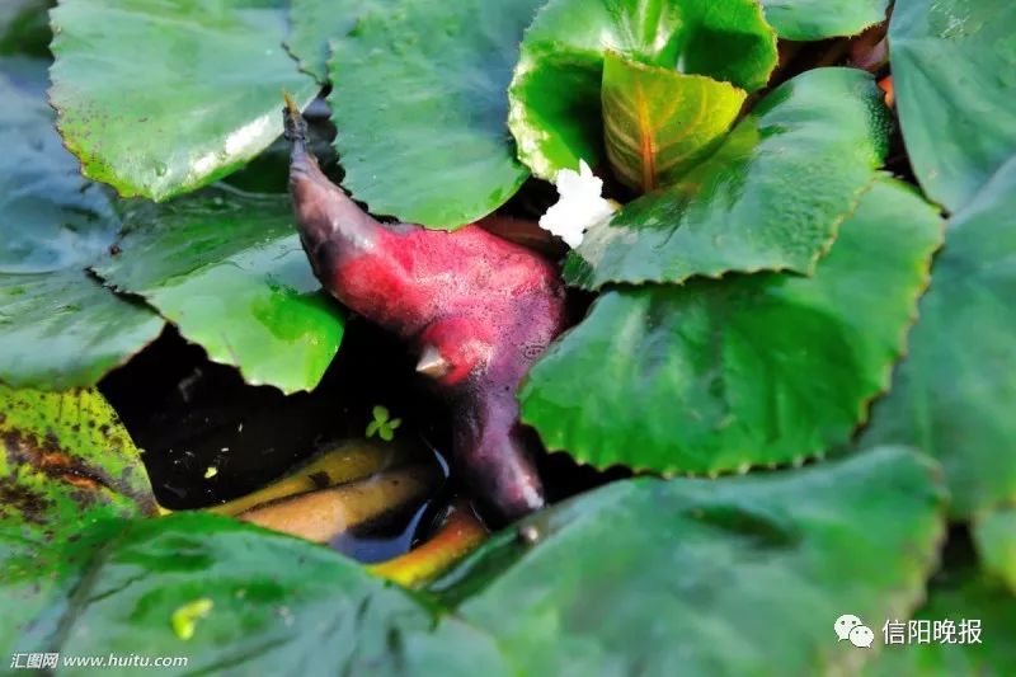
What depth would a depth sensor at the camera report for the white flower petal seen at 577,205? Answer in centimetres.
19.2 cm.
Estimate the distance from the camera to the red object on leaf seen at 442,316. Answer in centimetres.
18.7 cm.
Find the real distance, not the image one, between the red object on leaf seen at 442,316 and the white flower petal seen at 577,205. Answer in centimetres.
2.4 cm.
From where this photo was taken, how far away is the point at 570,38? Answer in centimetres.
19.3 cm.
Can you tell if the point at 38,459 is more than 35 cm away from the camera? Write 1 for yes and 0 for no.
0
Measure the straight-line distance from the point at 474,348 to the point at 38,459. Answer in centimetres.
6.0 cm.
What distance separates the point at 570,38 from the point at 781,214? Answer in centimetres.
4.1 cm.
